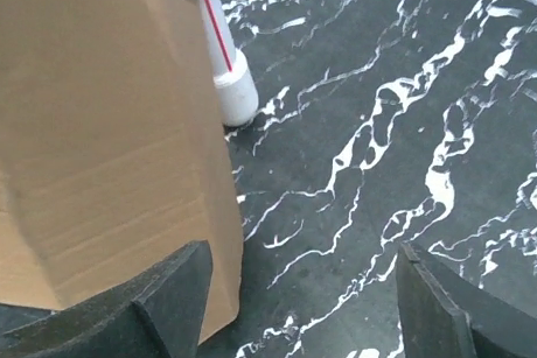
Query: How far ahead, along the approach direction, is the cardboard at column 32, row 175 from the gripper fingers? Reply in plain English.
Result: Projected onto the approach axis, the distance from the fingertips to the cardboard at column 32, row 175 comes to 2.8cm.
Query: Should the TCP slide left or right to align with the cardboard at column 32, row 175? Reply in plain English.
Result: The side of the gripper that the cardboard at column 32, row 175 is on is the left.
